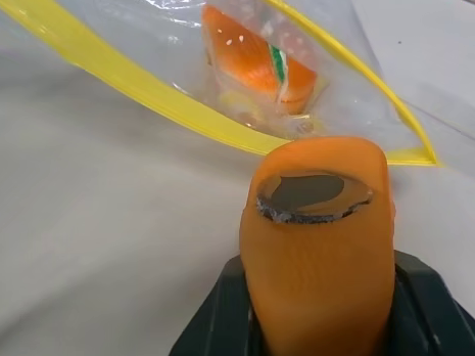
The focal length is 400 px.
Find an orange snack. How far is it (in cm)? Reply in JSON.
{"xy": [318, 216], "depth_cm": 6.4}
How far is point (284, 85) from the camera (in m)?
0.157
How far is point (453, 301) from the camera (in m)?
0.064
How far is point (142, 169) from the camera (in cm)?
14.3
